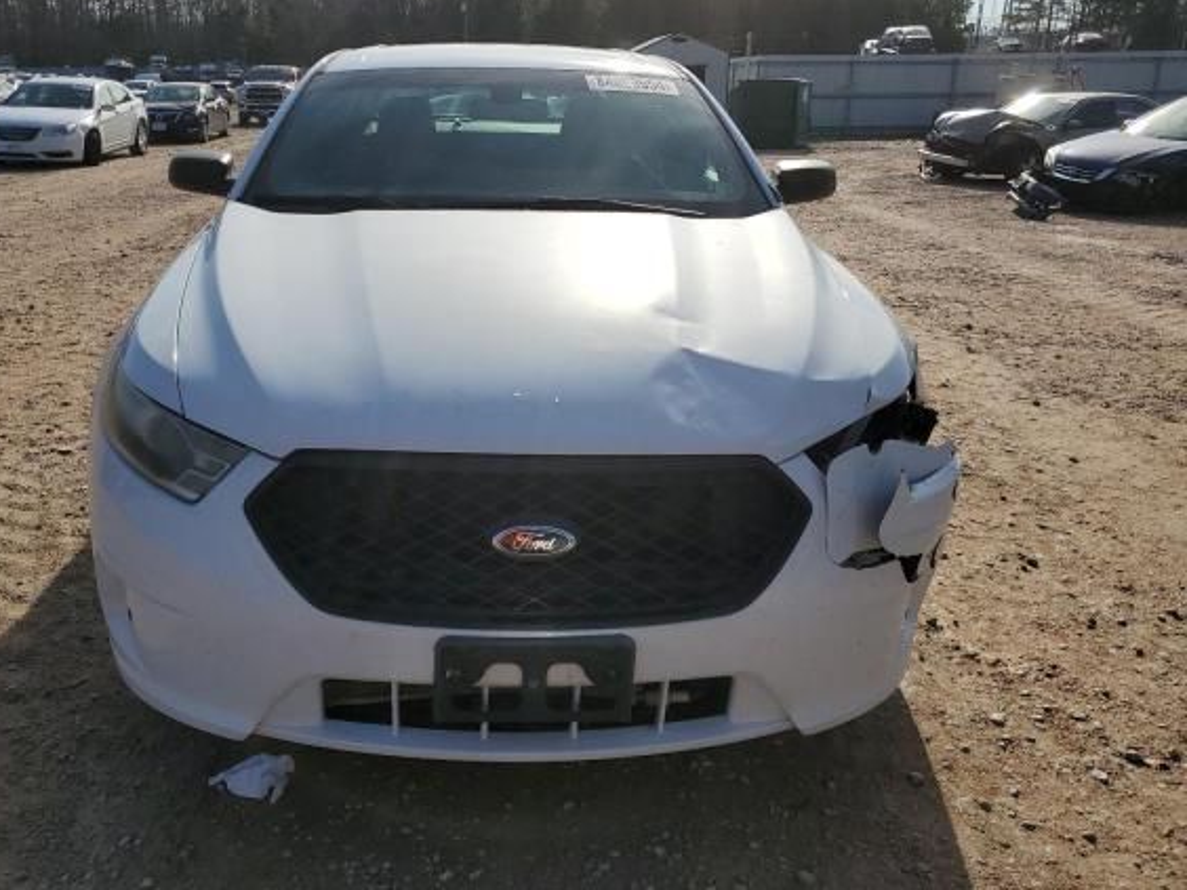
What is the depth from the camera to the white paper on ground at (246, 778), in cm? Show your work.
Edges: (210, 777), (286, 787)
Physical size across the line of sight ≈ 17.5 cm
Apparent size = √((286 - 210)² + (787 - 777)²) = 77 px
Focal length ≈ 1070 px
Depth = focal length × physical size / apparent size = 1070 × 17.5 / 77 = 243.2 cm
